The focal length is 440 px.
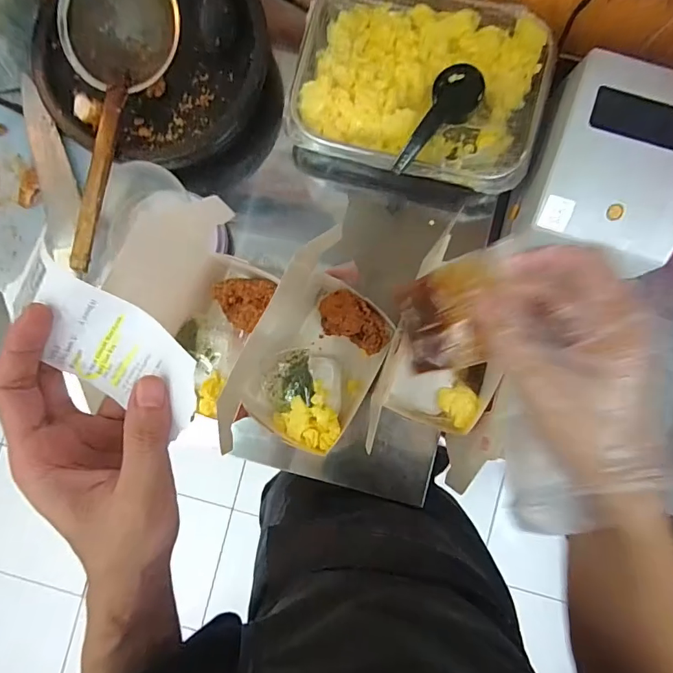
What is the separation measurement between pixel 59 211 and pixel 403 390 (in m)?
0.515

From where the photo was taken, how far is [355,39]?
0.578 meters

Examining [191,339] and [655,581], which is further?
[191,339]

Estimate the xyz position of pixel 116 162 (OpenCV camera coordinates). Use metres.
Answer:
(-0.268, -0.210, 0.547)

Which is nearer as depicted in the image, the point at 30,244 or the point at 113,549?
the point at 113,549

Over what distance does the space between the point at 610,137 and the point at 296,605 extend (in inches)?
22.24

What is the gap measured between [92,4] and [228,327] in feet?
1.411

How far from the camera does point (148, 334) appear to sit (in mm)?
231

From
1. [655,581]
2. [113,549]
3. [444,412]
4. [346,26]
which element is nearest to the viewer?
[113,549]

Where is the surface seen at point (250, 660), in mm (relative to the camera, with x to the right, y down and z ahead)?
(-49, 184, 244)

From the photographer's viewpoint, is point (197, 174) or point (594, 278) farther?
point (197, 174)

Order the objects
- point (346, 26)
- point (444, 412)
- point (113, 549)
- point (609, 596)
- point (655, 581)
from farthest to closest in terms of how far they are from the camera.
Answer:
point (346, 26)
point (444, 412)
point (609, 596)
point (655, 581)
point (113, 549)

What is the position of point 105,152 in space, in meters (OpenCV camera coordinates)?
(-0.282, -0.223, 0.549)

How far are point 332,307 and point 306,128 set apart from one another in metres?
0.228

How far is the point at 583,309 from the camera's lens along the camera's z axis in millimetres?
242

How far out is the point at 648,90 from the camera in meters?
0.509

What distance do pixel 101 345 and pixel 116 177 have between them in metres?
0.394

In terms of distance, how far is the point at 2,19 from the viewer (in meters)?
0.542

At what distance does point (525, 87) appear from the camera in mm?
557

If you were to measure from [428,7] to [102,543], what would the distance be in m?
0.648

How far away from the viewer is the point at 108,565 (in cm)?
22.7

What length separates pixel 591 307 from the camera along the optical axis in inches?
9.43

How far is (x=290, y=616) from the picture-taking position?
28.8 cm
